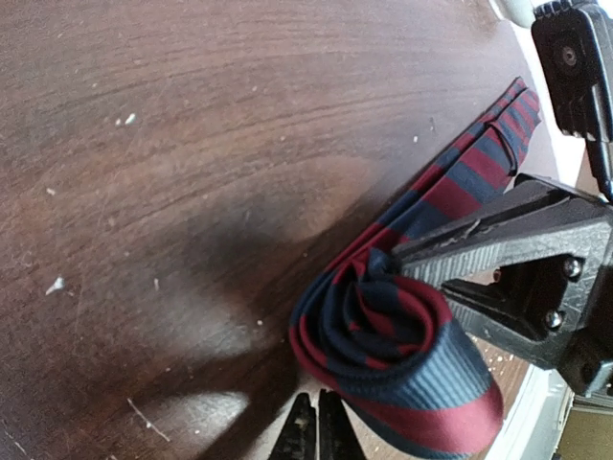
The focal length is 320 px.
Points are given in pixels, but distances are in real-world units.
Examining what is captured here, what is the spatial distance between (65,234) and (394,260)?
10.0cm

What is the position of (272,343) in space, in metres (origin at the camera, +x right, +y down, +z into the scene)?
(-0.014, 0.033, 0.098)

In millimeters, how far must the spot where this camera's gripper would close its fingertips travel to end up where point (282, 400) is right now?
14

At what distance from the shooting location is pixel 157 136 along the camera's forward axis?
7.9cm

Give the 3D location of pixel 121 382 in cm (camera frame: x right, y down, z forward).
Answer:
(-5.1, 3.8, 6.9)

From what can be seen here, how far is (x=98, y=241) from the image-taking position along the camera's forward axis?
0.069 meters

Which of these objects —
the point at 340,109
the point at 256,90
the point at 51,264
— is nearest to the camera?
the point at 51,264

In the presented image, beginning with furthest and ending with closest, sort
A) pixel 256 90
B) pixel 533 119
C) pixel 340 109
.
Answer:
pixel 533 119, pixel 340 109, pixel 256 90

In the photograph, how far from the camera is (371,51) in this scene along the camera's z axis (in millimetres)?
138

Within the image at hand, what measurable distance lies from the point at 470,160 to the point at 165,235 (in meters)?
0.171

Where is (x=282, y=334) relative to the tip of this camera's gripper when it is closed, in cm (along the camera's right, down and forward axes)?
(-1.2, -2.1, 0.7)

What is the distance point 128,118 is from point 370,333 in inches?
3.50

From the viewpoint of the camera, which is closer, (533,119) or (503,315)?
(503,315)

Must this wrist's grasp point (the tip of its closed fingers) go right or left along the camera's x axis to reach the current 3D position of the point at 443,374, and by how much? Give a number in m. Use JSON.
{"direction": "right", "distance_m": 0.029}

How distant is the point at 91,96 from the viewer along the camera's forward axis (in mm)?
67

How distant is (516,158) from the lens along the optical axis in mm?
220

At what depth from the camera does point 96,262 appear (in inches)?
2.68

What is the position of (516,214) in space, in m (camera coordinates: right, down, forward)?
(0.075, -0.009, 0.104)

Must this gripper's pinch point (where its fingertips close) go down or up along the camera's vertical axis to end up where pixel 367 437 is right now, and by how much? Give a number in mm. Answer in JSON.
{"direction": "down", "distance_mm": 35}

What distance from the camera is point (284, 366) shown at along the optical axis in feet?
0.330

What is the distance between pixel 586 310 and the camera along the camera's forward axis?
8.6 centimetres

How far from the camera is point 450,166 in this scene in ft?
0.541

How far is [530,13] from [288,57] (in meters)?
0.394

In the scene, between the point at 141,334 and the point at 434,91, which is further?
the point at 434,91

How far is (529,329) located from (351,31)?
15.2cm

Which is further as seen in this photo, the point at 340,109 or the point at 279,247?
the point at 340,109

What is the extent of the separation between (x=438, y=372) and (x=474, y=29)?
1.063 ft
